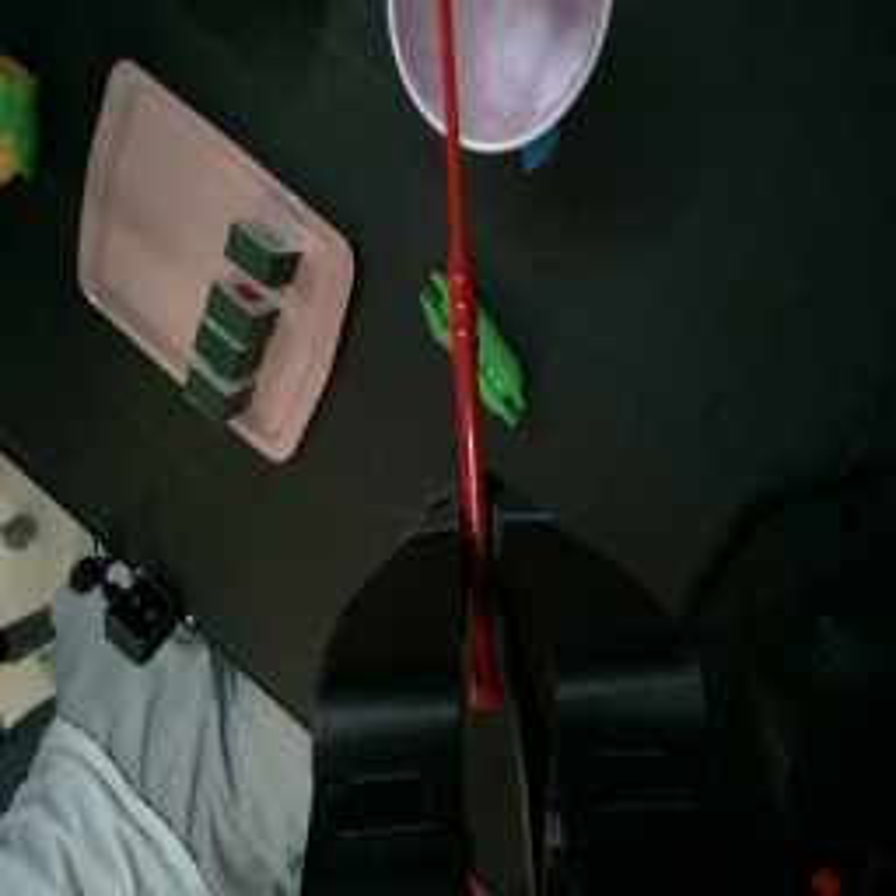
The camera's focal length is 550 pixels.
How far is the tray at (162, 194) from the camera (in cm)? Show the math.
Actual size: about 15.8 cm
Opposite edges: (134, 340), (270, 180)
Apparent size = sqrt((270 - 134)^2 + (340 - 180)^2) = 210 px
Distance = focal length * actual size / apparent size = 550 * 15.8 / 210 = 41.4 cm
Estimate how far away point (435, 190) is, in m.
0.360
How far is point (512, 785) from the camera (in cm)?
44.9
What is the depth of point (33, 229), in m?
0.454
